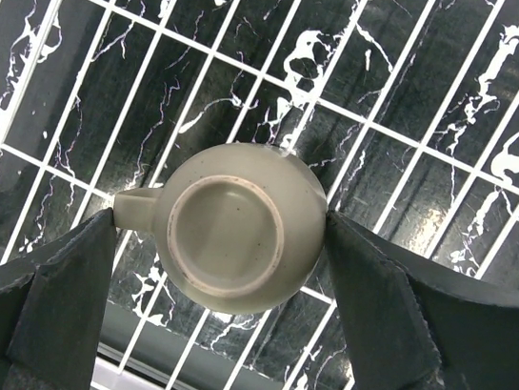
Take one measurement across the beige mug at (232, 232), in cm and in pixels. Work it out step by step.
Real size ~ 5.7 cm
Opposite edges: (194, 156), (269, 307)
Size in the image = sqrt((269 - 194)**2 + (307 - 156)**2) = 169 px
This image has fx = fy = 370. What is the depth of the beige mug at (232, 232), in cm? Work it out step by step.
Depth = focal length * real size / size in the image = 370 * 5.7 / 169 = 12.5 cm
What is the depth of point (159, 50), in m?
0.219
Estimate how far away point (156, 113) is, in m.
0.223
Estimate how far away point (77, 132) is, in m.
0.228
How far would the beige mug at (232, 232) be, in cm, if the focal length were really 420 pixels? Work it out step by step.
Depth = focal length * real size / size in the image = 420 * 5.7 / 169 = 14.2 cm
